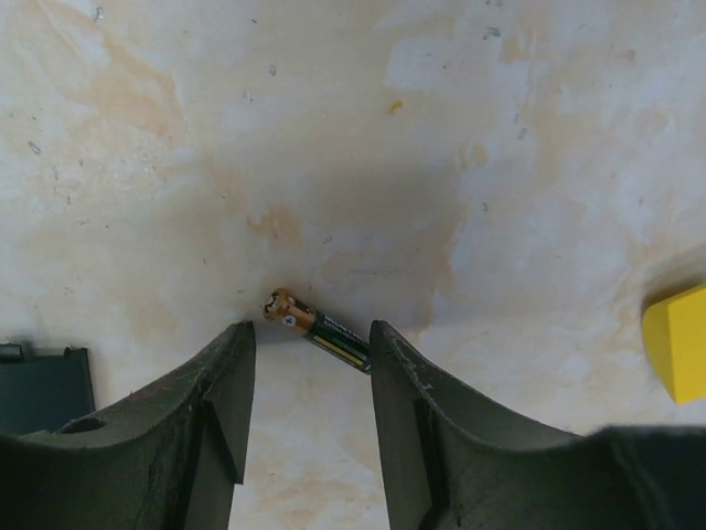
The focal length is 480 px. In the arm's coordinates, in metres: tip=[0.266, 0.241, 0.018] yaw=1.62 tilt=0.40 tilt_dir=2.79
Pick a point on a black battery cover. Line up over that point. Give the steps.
Black battery cover: at (19, 382)
Spot straight below the gripper: (308, 333)
Offset right in the image ≈ -0.089 m
Offset up in the image ≈ -0.010 m
Image right, in the arm's axes = (cos(yaw), sin(yaw)) = (cos(1.62), sin(1.62)) = (-0.049, 0.999)
Image up, in the arm's axes = (-sin(yaw), cos(yaw)) = (-0.999, -0.049)
Move = offset right * image right + offset up * image up = -0.089 * (-0.049, 0.999) + (-0.010) * (-0.999, -0.049) = (0.014, -0.088) m
New position = tip + move = (0.266, 0.241) + (0.014, -0.088) = (0.280, 0.153) m
Length of the move = sqrt(0.014^2 + (-0.088)^2) = 0.089 m
Lined up before the move (within 0.02 m)? 0.089 >= 0.02, so no
